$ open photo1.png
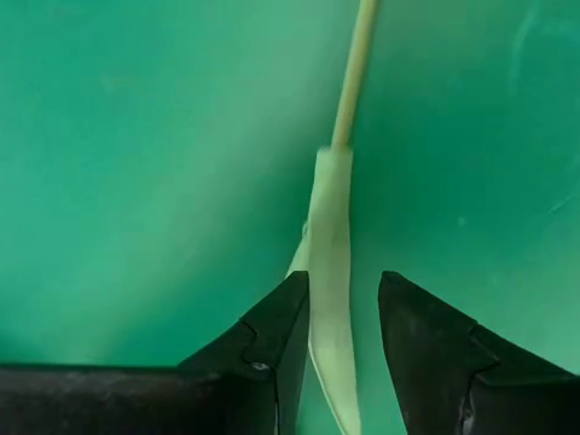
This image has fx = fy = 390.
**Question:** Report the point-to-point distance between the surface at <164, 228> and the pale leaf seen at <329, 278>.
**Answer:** About 6.0 cm apart.

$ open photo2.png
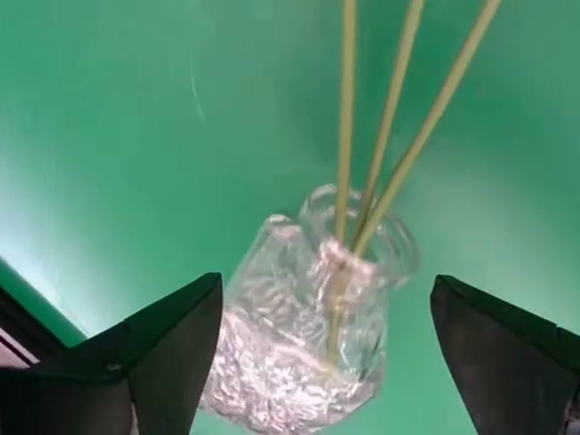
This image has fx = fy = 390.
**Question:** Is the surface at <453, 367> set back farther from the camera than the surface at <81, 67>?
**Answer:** no

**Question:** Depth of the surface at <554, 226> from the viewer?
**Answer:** I'd estimate 15.7 cm.

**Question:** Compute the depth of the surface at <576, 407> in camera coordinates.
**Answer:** Roughly 5.8 cm.

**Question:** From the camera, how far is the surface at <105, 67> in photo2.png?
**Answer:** Around 17.2 cm.

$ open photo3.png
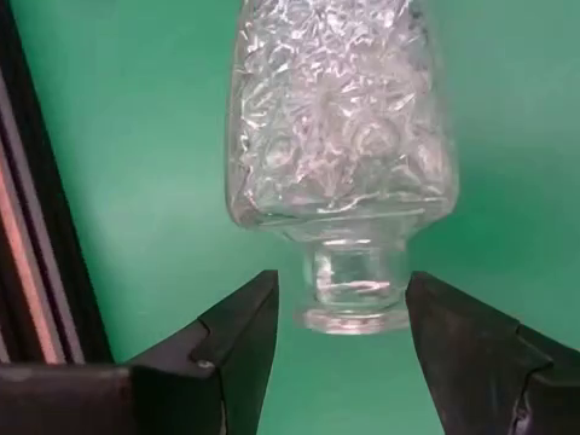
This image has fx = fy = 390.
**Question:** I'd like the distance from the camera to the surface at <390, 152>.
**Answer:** Close to 10.0 cm.

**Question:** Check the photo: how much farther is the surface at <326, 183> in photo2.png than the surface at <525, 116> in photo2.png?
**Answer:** It's 2.9 cm deeper.

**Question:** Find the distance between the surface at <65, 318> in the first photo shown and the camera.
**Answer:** 15.5 cm from the camera.

